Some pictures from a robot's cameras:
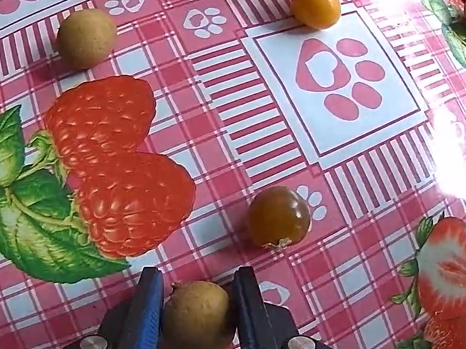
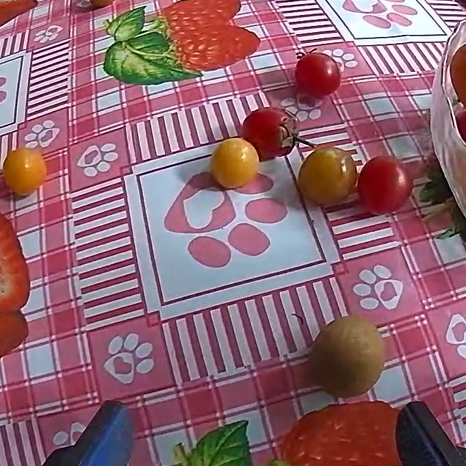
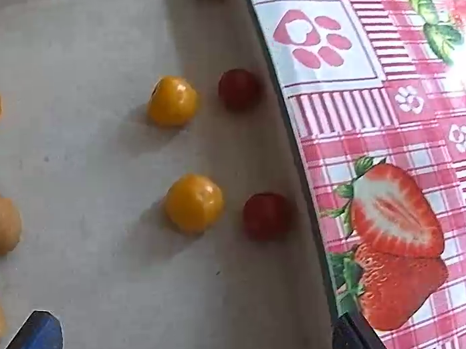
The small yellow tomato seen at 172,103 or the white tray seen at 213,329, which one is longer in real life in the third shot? The white tray.
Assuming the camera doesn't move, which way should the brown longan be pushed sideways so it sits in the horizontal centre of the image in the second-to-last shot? Left.
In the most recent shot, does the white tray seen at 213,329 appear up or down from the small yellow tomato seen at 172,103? Down.
